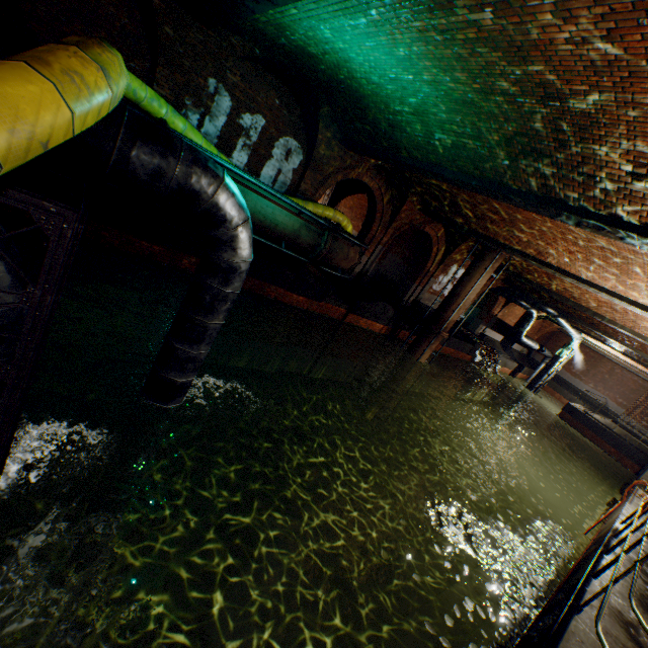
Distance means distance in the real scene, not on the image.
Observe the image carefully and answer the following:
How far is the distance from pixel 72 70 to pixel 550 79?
459 centimetres

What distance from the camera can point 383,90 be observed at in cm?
640

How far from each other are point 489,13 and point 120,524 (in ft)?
33.1

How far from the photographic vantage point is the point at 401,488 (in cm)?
1319

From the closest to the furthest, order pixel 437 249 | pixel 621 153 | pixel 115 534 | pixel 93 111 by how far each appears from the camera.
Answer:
pixel 93 111
pixel 621 153
pixel 115 534
pixel 437 249

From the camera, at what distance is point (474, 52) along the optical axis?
3.92 metres

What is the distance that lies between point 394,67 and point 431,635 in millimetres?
11996

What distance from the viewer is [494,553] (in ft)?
39.3

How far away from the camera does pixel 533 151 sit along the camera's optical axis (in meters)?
5.04

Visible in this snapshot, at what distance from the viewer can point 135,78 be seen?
5617 millimetres

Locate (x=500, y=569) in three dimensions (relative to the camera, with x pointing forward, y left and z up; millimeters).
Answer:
(11195, -6105, -8484)

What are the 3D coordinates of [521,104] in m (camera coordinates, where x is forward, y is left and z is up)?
(4.36, -2.66, 2.95)

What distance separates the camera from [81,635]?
203 inches

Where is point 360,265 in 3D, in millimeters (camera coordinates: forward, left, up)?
(15484, -1766, 2782)

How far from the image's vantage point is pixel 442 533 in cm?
1197

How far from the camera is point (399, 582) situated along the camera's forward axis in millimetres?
8961

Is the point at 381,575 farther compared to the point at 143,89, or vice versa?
the point at 381,575

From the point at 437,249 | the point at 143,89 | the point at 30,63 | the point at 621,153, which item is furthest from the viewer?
the point at 437,249

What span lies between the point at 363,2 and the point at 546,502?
2422 cm

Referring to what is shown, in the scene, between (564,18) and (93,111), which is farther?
(564,18)

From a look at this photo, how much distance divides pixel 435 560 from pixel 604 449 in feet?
59.5

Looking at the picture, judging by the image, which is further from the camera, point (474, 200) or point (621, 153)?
point (474, 200)

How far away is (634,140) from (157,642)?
33.1 ft
